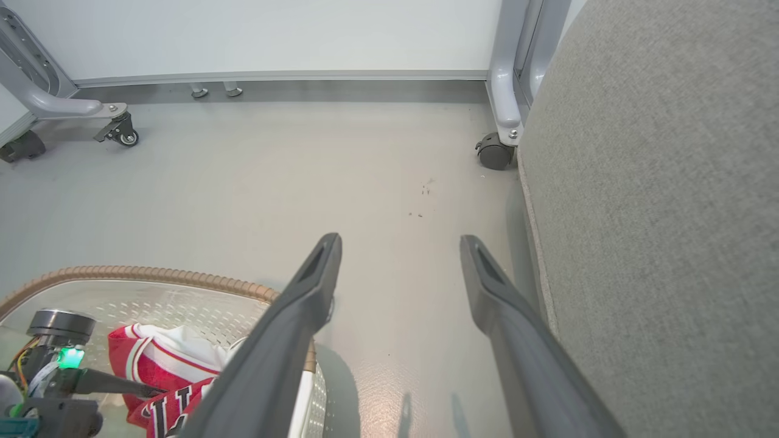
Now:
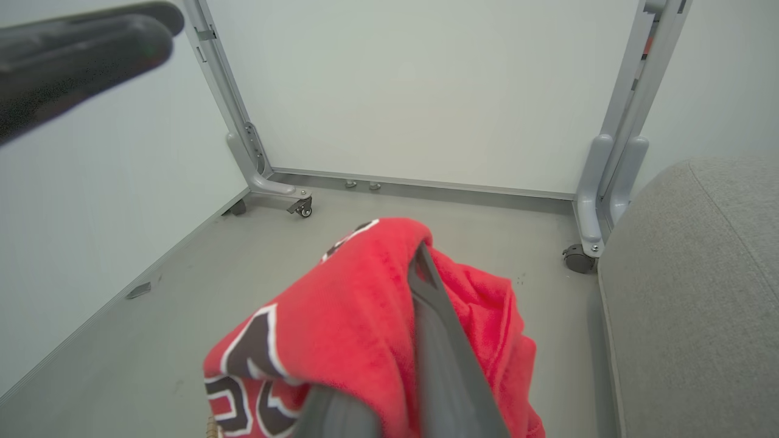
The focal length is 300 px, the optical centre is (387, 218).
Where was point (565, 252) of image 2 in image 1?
[478, 145]
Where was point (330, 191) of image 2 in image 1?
[170, 106]
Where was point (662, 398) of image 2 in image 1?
[645, 360]
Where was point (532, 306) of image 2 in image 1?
[441, 219]
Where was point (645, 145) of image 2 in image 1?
out of view
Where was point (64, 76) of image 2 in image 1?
out of view
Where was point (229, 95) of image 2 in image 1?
out of view
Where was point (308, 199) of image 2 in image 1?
[124, 118]
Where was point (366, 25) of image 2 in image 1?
out of view
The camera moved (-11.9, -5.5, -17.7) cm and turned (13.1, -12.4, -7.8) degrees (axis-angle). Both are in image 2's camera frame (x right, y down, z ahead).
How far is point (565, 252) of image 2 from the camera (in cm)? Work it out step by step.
Match in image 1: (478, 145)
Lens distortion: small
Without the rotation = (478, 145) rotated by (-13.1, 12.4, 7.8) degrees = (557, 230)
Disparity in y = 230 − 252 = -22 px
Pixels from centre = 230 − 218 = 12 px
Depth = (focal length × move down − pixels from centre × move ahead) / disparity = (300 × (-5.5) − 12 × (-17.7)) / (-22) = (-1650 − (-212.4)) / (-22) = -1437.6 / (-22) = 65.3 cm
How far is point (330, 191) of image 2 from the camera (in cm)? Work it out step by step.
Match in image 1: (170, 106)
Lens distortion: small
Without the rotation = (170, 106) rotated by (-13.1, 12.4, 7.8) degrees = (275, 168)
Disparity in x = 275 − 330 = -55 px
Pixels from centre = 275 − 387 = -112 px
Depth = (focal length × move right − pixels from centre × move ahead) / disparity = (300 × (-11.9) − (-112) × (-17.7)) / (-55) = (-3570 − 1982.4) / (-55) = -5552.4 / (-55) = 101.0 cm
